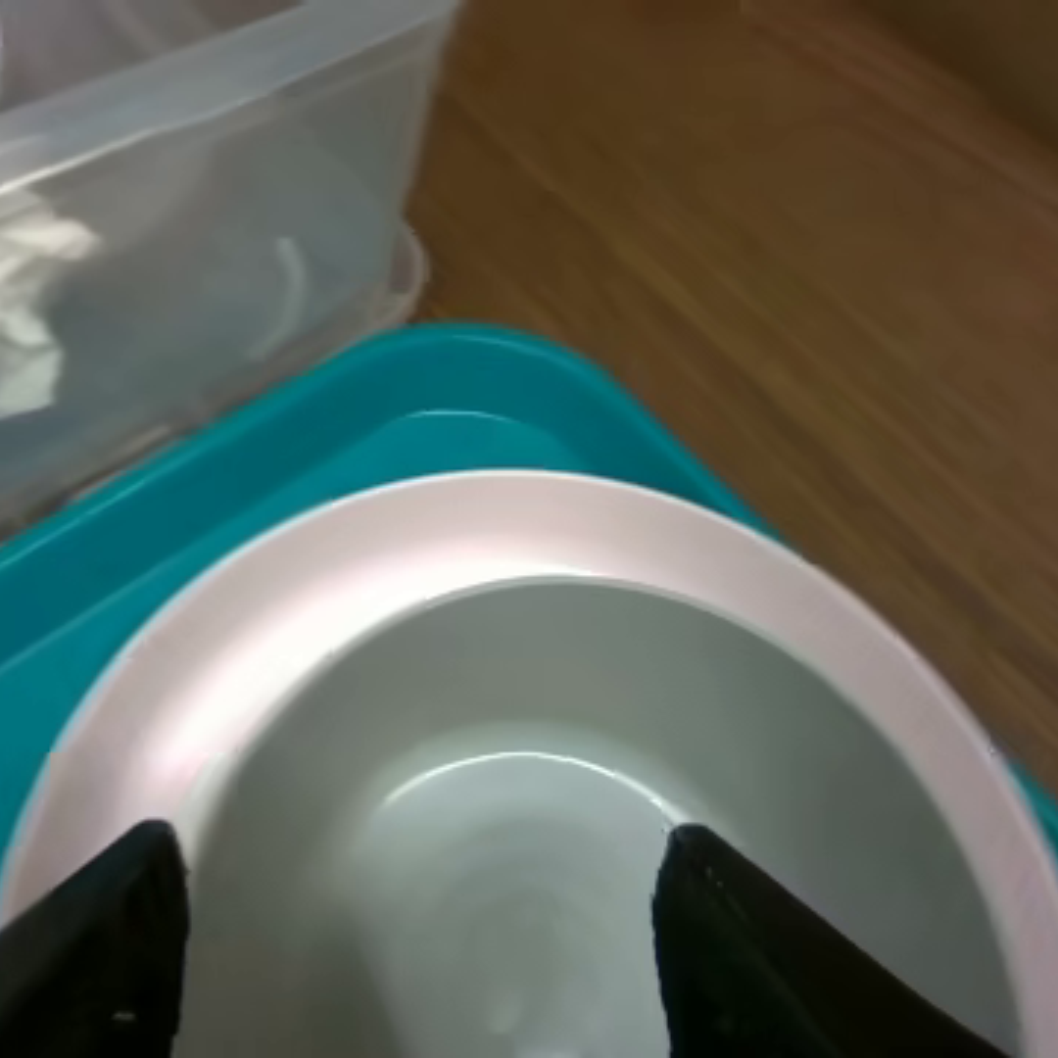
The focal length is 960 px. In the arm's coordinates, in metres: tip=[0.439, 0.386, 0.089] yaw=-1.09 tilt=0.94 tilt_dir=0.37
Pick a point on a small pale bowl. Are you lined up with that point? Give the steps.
Small pale bowl: pixel (515, 771)
Going straight down, the gripper lands at: (351, 948)
Error right in the picture ≈ 0.032 m
Error up in the picture ≈ 0.033 m
Picture right, in the arm's axes = (cos(yaw), sin(yaw)) = (cos(-1.09), sin(-1.09)) = (0.462, -0.887)
Picture up, in the arm's axes = (-sin(yaw), cos(yaw)) = (0.887, 0.462)
Move = error right × picture right + error up × picture up = 0.032 × (0.462, -0.887) + 0.033 × (0.887, 0.462) = (0.044, -0.013) m
Goal = tip + move = (0.439, 0.386) + (0.044, -0.013) = (0.483, 0.373) m
Distance to move = √(0.044² + (-0.013)²) = 0.046 m
Lined up (within 0.02 m)? 0.046 ≥ 0.02, so no
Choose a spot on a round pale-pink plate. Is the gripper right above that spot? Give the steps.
Round pale-pink plate: pixel (177, 721)
Going straight down, the gripper lands at: (351, 948)
Error right in the picture ≈ -0.034 m
Error up in the picture ≈ 0.038 m
Picture right, in the arm's axes = (cos(yaw), sin(yaw)) = (cos(-1.09), sin(-1.09)) = (0.462, -0.887)
Picture up, in the arm's axes = (-sin(yaw), cos(yaw)) = (0.887, 0.462)
Move = error right × picture right + error up × picture up = -0.034 × (0.462, -0.887) + 0.038 × (0.887, 0.462) = (0.018, 0.048) m
Goal = tip + move = (0.439, 0.386) + (0.018, 0.048) = (0.457, 0.434) m
Distance to move = √(0.018² + 0.048²) = 0.051 m
Lined up (within 0.02 m)? 0.051 ≥ 0.02, so no
